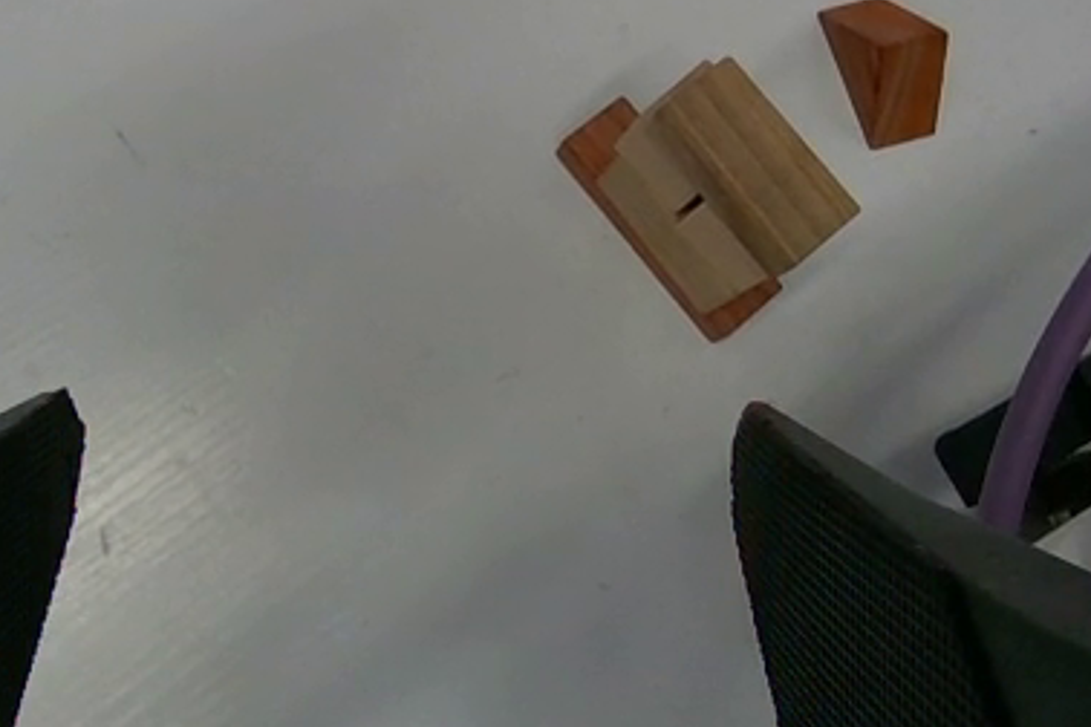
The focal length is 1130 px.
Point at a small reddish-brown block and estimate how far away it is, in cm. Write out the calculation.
Pixel: (887, 47)
Endpoints: (847, 83), (944, 47)
Apparent span = √((944 - 847)² + (83 - 47)²) = 103 px
True span ≈ 3.6 cm
Depth = focal length · true span / apparent span = 1130 · 3.6 / 103 = 39.5 cm
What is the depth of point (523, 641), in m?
0.371
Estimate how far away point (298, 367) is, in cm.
38.2
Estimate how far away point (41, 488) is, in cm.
13.7
